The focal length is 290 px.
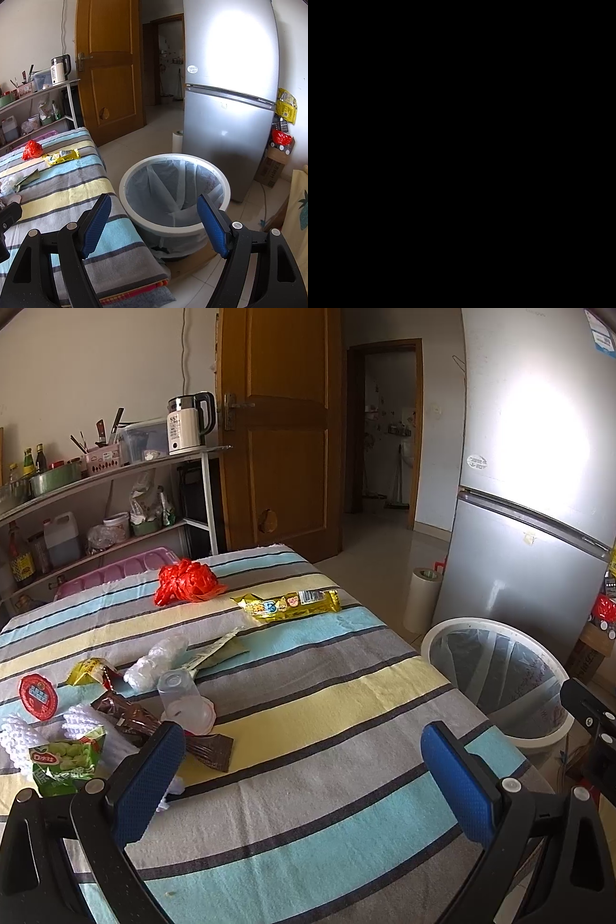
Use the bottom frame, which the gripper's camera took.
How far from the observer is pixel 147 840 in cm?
11.7

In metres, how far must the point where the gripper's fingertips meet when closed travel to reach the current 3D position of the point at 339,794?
0.074

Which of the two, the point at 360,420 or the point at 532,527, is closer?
the point at 532,527

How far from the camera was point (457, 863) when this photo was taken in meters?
0.106

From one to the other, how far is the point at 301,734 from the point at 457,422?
2600 mm

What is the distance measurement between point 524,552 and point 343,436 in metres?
1.278

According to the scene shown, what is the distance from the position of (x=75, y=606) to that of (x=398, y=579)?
153.6 centimetres

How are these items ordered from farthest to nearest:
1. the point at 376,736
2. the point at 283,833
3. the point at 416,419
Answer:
1. the point at 416,419
2. the point at 376,736
3. the point at 283,833

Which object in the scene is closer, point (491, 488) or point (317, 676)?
point (317, 676)

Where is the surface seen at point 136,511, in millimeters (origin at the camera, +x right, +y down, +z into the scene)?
(-737, -470, 1050)

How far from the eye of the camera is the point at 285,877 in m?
0.109

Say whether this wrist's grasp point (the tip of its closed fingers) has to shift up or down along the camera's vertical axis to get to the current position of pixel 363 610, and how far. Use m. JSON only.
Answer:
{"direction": "up", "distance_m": 0.053}

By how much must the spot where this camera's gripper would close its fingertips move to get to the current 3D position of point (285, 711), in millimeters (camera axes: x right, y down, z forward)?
(-16, 28, 87)

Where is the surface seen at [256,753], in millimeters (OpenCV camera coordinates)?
(-36, 93, 181)

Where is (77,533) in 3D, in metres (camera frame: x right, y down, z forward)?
(-0.980, -0.383, 0.923)

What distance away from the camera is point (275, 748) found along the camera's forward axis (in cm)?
18.5

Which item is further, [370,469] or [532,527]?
[370,469]

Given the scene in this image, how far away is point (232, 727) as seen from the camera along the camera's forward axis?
0.655 ft

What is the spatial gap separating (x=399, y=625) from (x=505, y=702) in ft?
2.670

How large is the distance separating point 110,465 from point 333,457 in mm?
1163

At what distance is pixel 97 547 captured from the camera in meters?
0.986

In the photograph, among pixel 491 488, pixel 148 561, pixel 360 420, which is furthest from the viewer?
pixel 360 420

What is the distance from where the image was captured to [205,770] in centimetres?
16.7

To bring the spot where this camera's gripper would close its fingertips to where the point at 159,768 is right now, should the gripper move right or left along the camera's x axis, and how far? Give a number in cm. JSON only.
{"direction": "left", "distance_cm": 4.8}

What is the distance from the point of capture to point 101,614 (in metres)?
0.336

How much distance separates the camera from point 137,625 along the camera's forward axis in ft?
1.032

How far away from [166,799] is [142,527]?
1260mm
